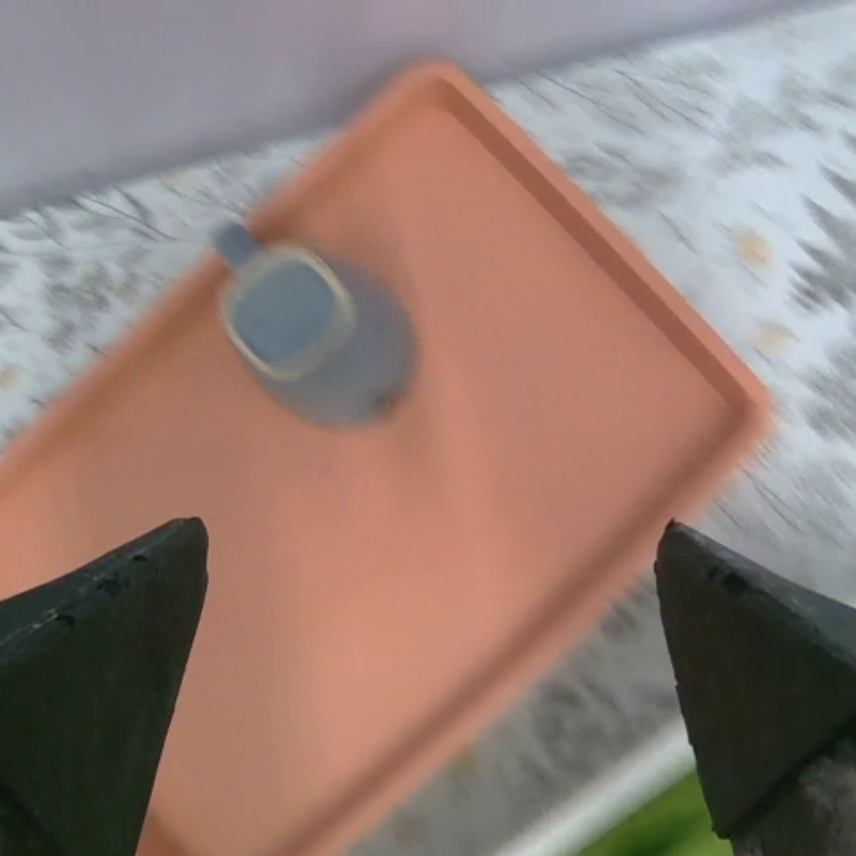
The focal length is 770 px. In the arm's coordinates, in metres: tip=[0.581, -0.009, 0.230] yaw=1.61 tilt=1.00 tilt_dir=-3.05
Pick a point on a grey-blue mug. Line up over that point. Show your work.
Grey-blue mug: pixel (314, 320)
Where the gripper would land: (466, 534)
Error right in the picture: about -0.048 m
Error up in the picture: about 0.073 m
Picture right, in the arm's axes = (cos(yaw), sin(yaw)) = (cos(1.61), sin(1.61)) = (-0.039, 0.999)
Picture up, in the arm's axes = (-sin(yaw), cos(yaw)) = (-0.999, -0.039)
Move = error right * picture right + error up * picture up = -0.048 * (-0.039, 0.999) + 0.073 * (-0.999, -0.039) = (-0.071, -0.051) m
Target = tip + move = (0.581, -0.009) + (-0.071, -0.051) = (0.510, -0.060) m
Length of the move = sqrt((-0.071)^2 + (-0.051)^2) = 0.087 m
Lined up before moving (within 0.02 m)? 0.087 >= 0.02, so no
